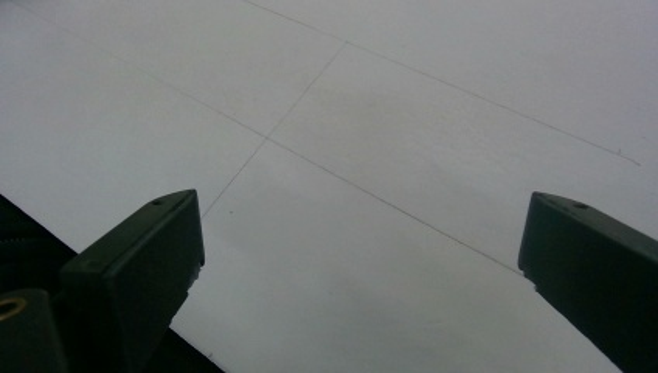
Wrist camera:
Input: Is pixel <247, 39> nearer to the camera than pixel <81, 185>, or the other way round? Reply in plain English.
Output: Should be pixel <81, 185>.
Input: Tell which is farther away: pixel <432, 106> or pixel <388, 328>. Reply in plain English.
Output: Looks like pixel <432, 106>.
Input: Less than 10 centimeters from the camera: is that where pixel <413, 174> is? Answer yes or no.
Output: No
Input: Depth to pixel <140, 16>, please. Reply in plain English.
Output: That's 25.4 centimeters.
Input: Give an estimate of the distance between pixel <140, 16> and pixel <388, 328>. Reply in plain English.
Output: 27.7 centimeters
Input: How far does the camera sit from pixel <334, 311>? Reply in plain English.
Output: I'd say 15.9 centimeters.
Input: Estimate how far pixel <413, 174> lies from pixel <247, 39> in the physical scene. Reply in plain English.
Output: The distance is about 15.2 centimeters.
